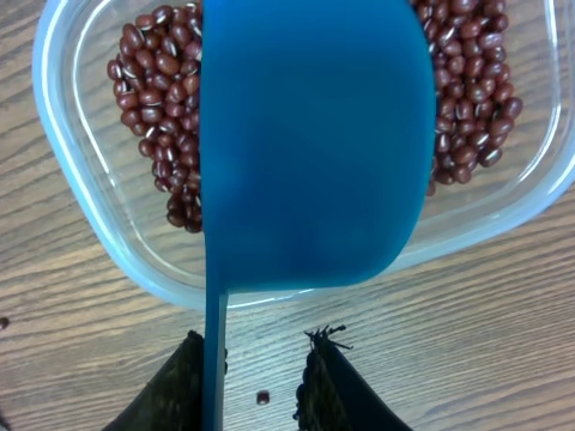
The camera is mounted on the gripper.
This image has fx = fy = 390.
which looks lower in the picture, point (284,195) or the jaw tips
In the picture, the jaw tips appear lower than point (284,195).
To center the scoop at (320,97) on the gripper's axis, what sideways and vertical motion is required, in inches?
It's 0.6 in to the right and 2.1 in up in the gripper's frame.
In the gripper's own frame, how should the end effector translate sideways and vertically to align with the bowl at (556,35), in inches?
Aligning the claw with the bowl at (556,35) in the end effector's frame takes 5.0 in to the right and 2.8 in up.
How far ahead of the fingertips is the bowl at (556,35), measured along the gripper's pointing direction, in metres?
Around 0.118 m forward.
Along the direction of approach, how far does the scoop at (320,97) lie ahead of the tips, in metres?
About 0.048 m, forward only.
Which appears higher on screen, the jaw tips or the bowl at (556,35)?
In the shot, the bowl at (556,35) appears higher than the jaw tips.
